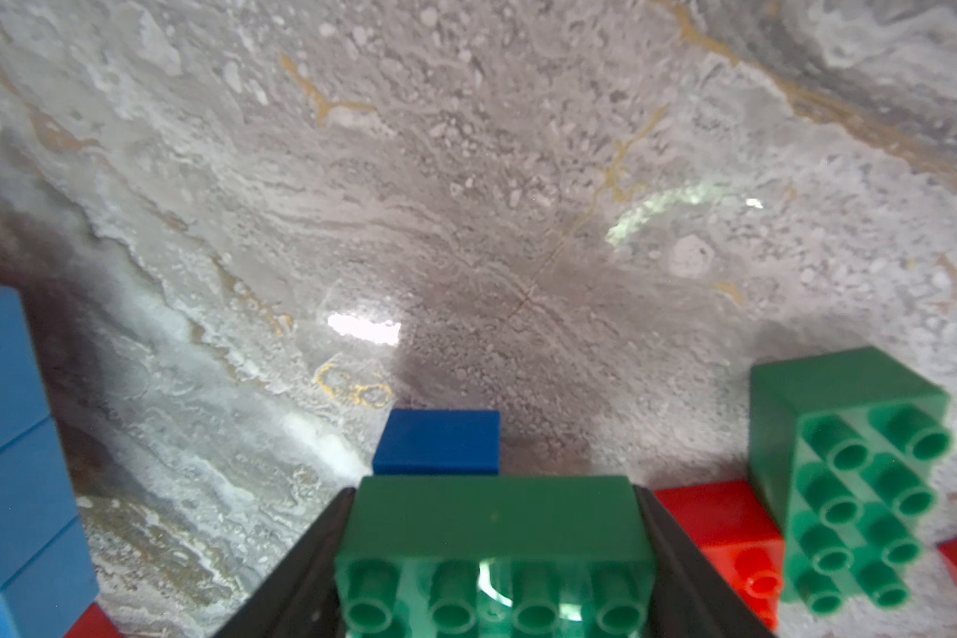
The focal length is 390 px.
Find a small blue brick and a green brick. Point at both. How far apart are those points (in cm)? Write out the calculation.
Small blue brick: at (433, 442), depth: about 10.2 cm
Green brick: at (472, 560), depth: about 7.5 cm
Gap across the image: about 1.6 cm
Depth gap = 10.2 - 7.5 = 2.7 cm
Total distance = sqrt(gap across the image^2 + depth gap^2) = sqrt(1.6^2 + 2.7^2) = 3.1 cm
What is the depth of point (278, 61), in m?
0.082
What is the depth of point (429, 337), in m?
0.104
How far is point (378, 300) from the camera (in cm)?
10.1
